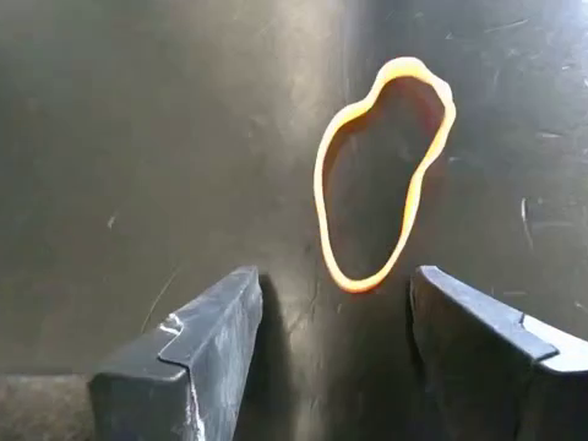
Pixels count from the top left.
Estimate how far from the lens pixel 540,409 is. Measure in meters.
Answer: 0.057 meters
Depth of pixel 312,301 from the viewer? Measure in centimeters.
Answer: 10.6 centimeters
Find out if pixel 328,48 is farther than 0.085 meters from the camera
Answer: Yep
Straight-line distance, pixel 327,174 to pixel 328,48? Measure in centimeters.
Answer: 4.7 centimeters
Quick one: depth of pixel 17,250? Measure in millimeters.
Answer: 123 millimeters
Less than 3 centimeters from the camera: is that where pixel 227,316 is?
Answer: Nope
